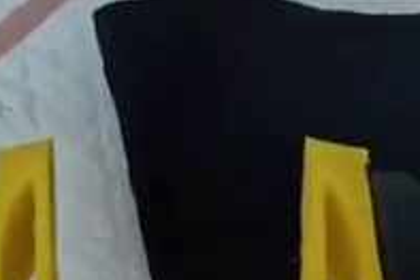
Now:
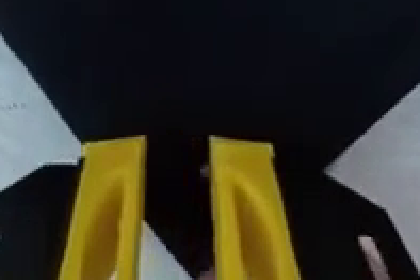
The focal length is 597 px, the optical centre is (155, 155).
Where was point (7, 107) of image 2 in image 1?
out of view
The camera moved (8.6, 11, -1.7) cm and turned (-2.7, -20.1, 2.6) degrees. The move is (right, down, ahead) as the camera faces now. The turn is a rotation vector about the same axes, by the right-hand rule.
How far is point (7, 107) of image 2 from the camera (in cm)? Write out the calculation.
Same point in image 1: out of view, so can't triangulate
Estimated depth: about 24.9 cm
